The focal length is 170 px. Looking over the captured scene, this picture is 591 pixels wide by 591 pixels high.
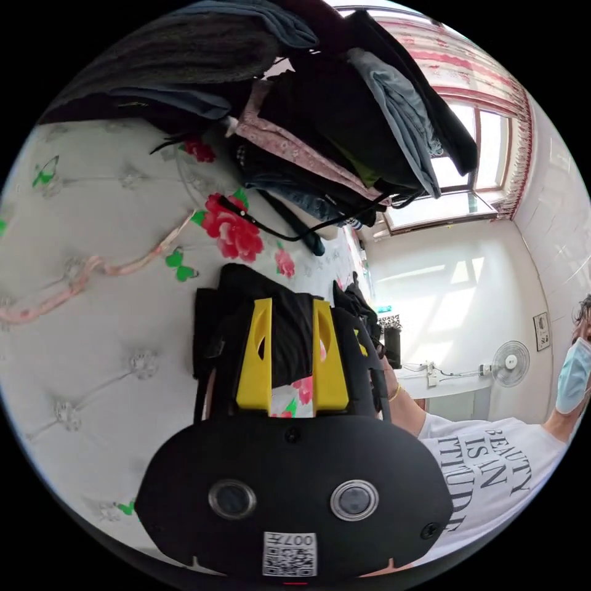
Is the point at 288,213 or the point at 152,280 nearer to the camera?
the point at 152,280

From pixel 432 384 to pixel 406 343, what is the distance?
0.689 metres

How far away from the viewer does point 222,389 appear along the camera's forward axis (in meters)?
0.063

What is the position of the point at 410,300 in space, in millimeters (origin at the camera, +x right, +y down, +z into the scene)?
(1629, -4, 2165)

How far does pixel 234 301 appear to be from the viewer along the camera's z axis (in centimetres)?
27.9

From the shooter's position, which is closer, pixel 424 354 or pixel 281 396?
pixel 281 396

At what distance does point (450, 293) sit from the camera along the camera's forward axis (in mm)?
1841

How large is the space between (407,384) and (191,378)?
2.512 metres

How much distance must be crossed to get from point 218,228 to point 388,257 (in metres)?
2.731

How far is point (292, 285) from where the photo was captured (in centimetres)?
49.9

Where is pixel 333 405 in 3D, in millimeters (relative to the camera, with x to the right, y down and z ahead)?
(15, 42, 61)

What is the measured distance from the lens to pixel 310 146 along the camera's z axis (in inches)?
9.86

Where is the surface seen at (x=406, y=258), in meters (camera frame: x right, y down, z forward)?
(1.681, -0.642, 2.287)

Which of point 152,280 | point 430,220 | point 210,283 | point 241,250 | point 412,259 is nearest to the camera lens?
point 152,280

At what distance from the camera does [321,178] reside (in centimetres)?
31.4

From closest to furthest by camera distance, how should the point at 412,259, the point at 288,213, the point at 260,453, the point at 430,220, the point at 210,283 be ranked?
the point at 260,453
the point at 210,283
the point at 288,213
the point at 430,220
the point at 412,259

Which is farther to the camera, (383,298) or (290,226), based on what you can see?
(383,298)

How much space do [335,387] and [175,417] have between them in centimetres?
23.8

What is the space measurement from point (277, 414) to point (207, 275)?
0.316 m

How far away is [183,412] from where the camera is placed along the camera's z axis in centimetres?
17.8

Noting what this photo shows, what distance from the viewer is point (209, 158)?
0.925 ft

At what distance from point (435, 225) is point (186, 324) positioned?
2.609 m

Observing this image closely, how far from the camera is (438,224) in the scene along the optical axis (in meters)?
1.631
